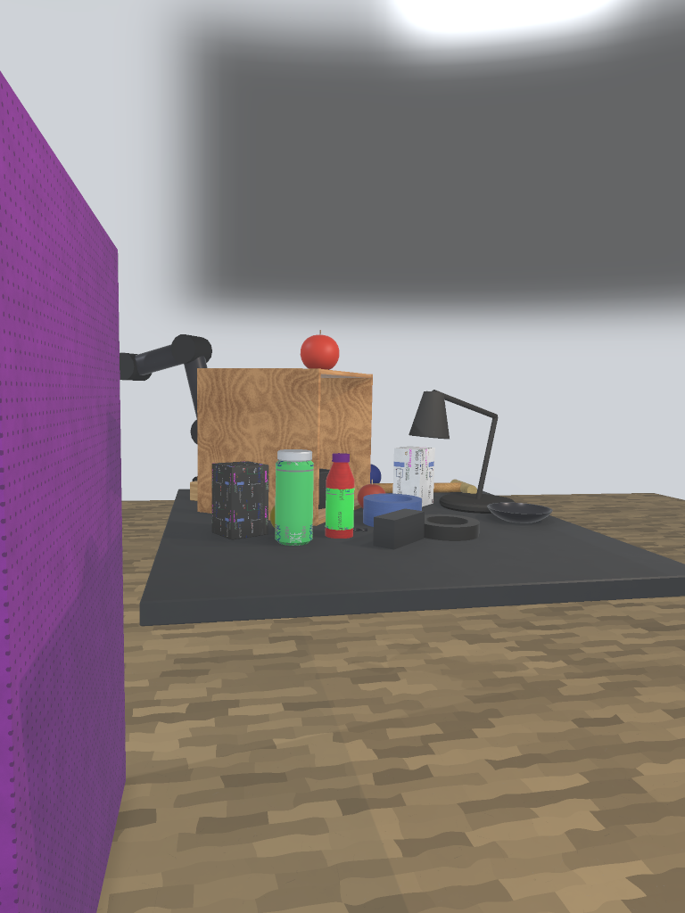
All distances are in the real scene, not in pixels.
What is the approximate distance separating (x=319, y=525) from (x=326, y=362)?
0.322 metres

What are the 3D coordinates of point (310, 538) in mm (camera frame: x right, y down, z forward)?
(-52, 133, 998)

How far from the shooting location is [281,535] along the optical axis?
984 millimetres

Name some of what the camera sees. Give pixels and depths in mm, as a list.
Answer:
- box (415, 472): 1342 mm
- bottle (340, 498): 1034 mm

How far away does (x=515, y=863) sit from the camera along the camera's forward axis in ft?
4.377

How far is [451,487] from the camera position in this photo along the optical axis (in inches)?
61.27

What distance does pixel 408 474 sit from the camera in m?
1.350

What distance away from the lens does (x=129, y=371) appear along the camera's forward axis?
1520 millimetres

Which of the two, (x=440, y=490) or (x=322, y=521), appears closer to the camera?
(x=322, y=521)

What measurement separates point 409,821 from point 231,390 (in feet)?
3.608

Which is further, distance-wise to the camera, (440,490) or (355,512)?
(440,490)

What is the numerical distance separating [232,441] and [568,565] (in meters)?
0.652

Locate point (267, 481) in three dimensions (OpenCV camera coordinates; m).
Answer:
(-0.129, 0.042, 1.049)

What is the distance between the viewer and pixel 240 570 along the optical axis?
84.4 centimetres

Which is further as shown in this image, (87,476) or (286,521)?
(87,476)

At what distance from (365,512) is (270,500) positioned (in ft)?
0.598

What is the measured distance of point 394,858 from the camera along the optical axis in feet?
4.404

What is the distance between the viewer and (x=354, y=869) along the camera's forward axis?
130.7cm
